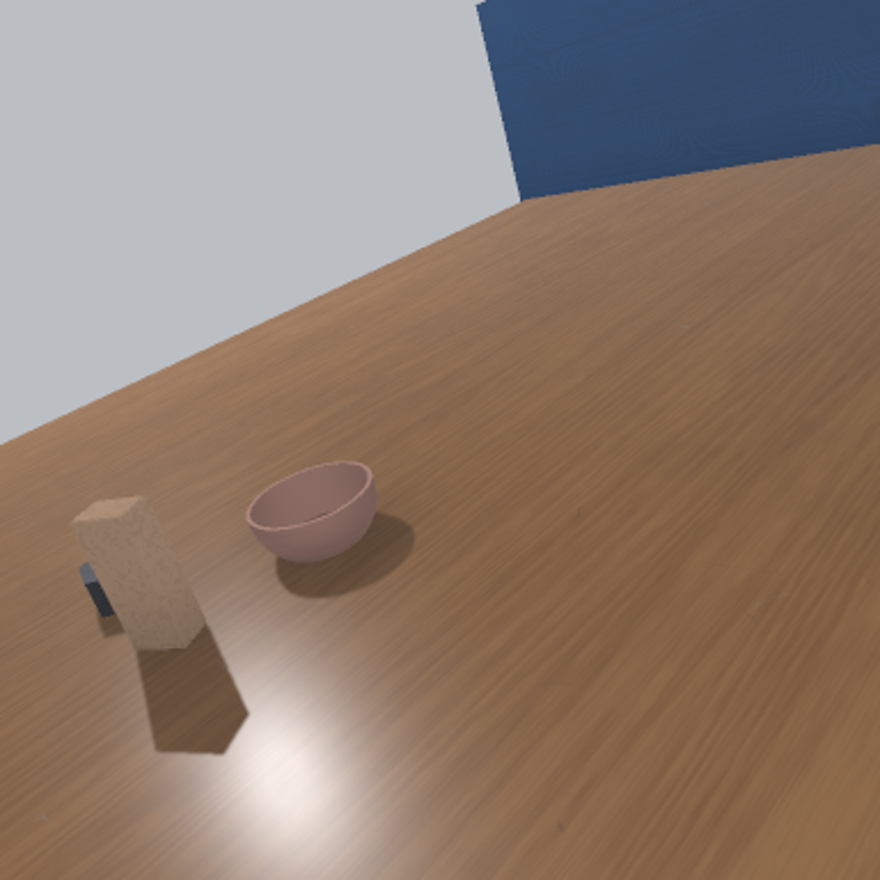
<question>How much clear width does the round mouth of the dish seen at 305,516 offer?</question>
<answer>~6.1 cm.</answer>
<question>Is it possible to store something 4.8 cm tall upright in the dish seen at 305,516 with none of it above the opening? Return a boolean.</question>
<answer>False</answer>
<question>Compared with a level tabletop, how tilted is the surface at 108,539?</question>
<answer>~90 degrees.</answer>
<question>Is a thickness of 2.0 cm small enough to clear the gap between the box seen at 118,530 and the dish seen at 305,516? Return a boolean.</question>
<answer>True</answer>
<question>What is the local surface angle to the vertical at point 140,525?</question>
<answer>~0 degrees.</answer>
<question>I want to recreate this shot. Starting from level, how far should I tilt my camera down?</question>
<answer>~23 degrees.</answer>
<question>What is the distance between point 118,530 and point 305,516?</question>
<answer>~11.6 cm.</answer>
